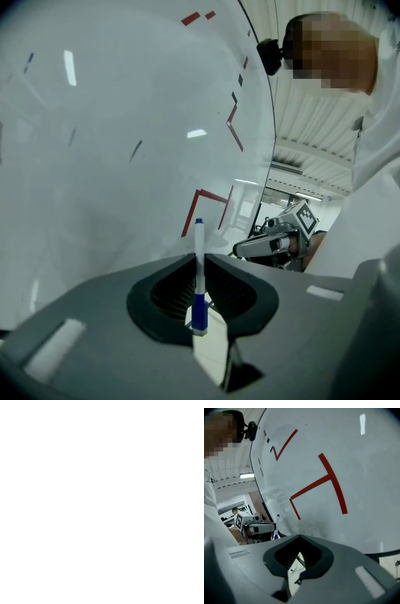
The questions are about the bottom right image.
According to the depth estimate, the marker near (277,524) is 0.192 m from the camera.
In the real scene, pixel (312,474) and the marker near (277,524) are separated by 0.189 m, point to point.
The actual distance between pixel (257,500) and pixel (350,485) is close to 5.828 m.
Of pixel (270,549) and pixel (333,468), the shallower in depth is pixel (270,549).
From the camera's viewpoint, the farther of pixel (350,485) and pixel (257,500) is pixel (257,500).
